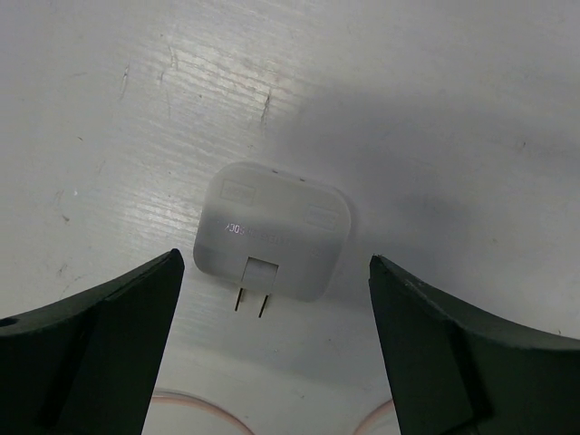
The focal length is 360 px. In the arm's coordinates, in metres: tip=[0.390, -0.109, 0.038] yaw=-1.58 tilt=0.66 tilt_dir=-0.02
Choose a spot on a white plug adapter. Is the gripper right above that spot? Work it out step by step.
White plug adapter: pixel (273, 230)
Spot straight below the gripper: (275, 253)
Error right in the picture: about -0.001 m
Error up in the picture: about 0.011 m
Picture right, in the arm's axes = (cos(yaw), sin(yaw)) = (cos(-1.58), sin(-1.58)) = (-0.009, -1.000)
Picture up, in the arm's axes = (-sin(yaw), cos(yaw)) = (1.000, -0.009)
Move = error right * picture right + error up * picture up = -0.001 * (-0.009, -1.000) + 0.011 * (1.000, -0.009) = (0.011, 0.001) m
Target = tip + move = (0.390, -0.109) + (0.011, 0.001) = (0.401, -0.108) m
Distance to move = sqrt(0.011^2 + 0.001^2) = 0.011 m
Lined up (within 0.02 m)? 0.011 < 0.02, so yes
